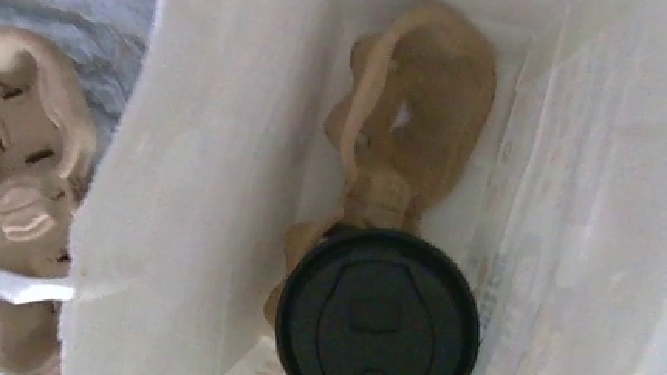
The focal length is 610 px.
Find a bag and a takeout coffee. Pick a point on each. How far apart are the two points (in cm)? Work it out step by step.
Bag: pixel (646, 81), depth: about 15.2 cm
Takeout coffee: pixel (376, 329), depth: about 25.5 cm
Difference in the image plane: about 9.6 cm
Depth difference = 25.5 - 15.2 = 10.3 cm
Straight-line distance = sqrt(difference in the image plane^2 + depth difference^2) = sqrt(9.6^2 + 10.3^2) = 14.1 cm
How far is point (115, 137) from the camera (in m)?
0.133
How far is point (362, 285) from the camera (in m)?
0.255
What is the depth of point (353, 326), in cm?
25.6
